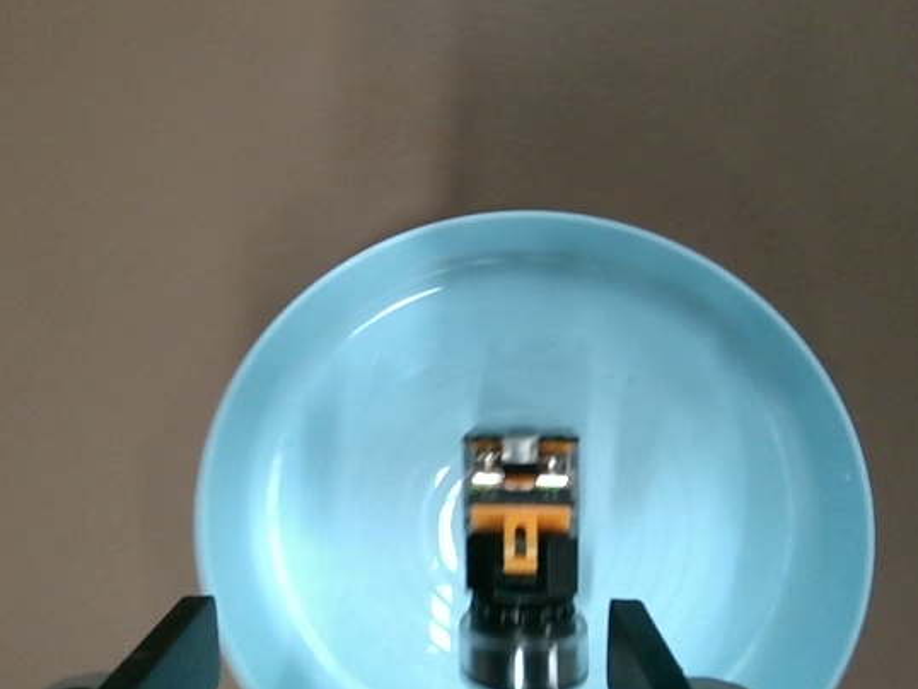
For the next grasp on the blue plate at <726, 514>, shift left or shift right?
Right, no doubt.
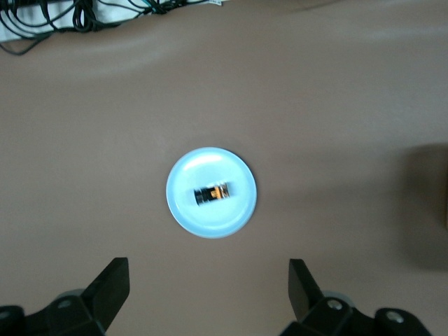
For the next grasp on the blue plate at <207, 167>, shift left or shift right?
Left, no doubt.
